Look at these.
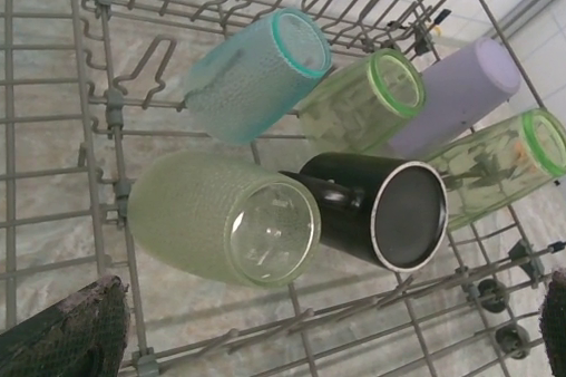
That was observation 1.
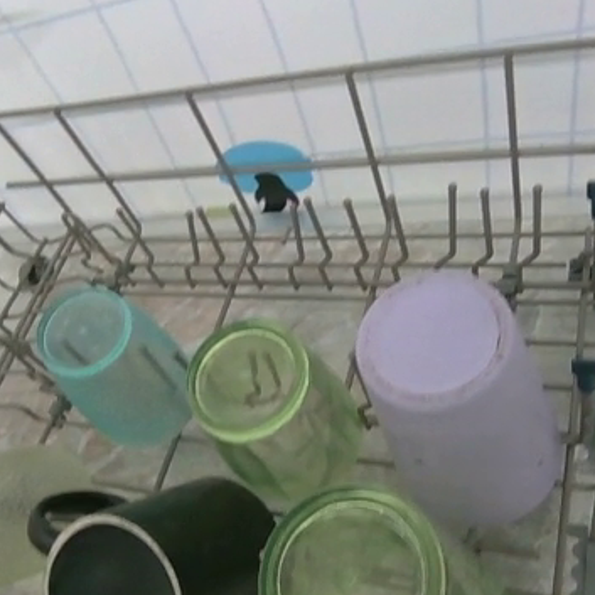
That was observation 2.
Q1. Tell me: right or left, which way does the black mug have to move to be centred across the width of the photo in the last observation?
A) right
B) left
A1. A)

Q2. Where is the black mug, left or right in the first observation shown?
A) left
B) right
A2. B)

